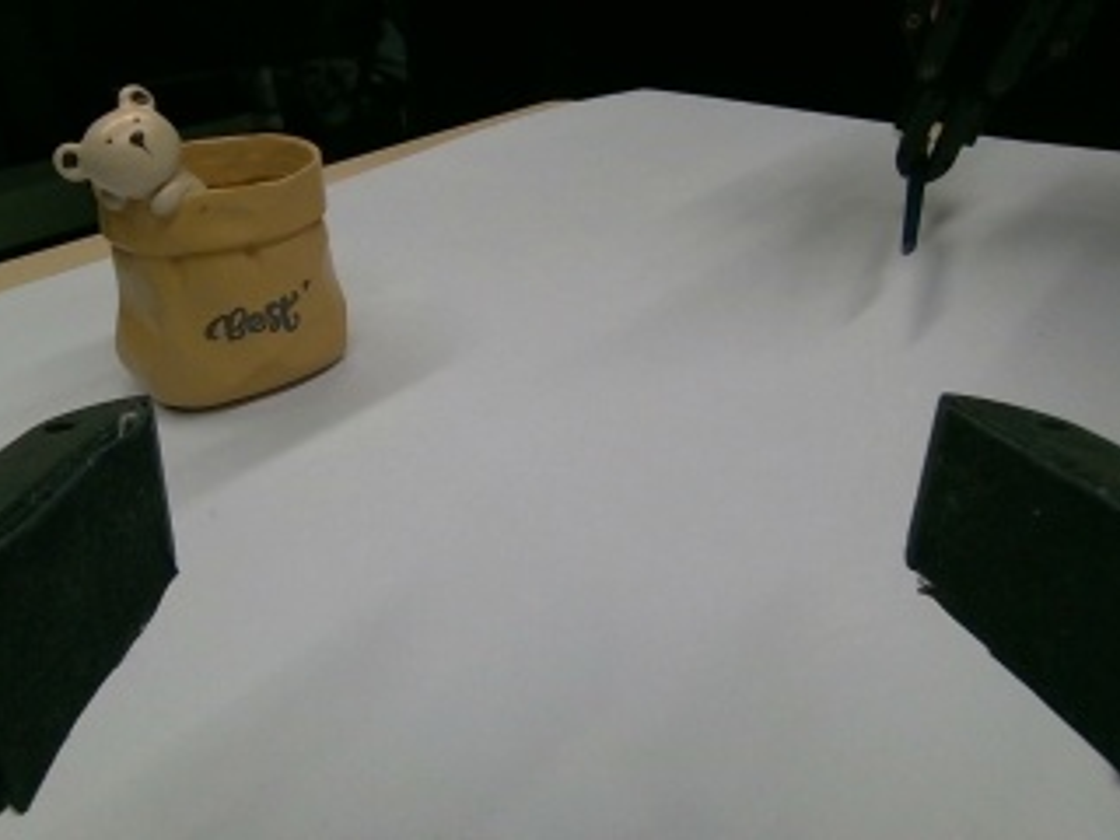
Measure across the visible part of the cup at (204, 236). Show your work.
Physical size ≈ 7.4 cm
Endpoints: (112, 269), (323, 196)
Apparent size = √((323 - 112)² + (269 - 196)²) = 223 px
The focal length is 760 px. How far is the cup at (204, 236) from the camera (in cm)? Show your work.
Depth = focal length × physical size / apparent size = 760 × 7.4 / 223 = 25.2 cm
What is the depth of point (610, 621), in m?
0.19
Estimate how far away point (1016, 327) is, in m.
0.30
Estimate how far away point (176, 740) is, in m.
0.17
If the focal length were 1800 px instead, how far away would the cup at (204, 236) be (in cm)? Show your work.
Depth = focal length × physical size / apparent size = 1800 × 7.4 / 223 = 59.7 cm
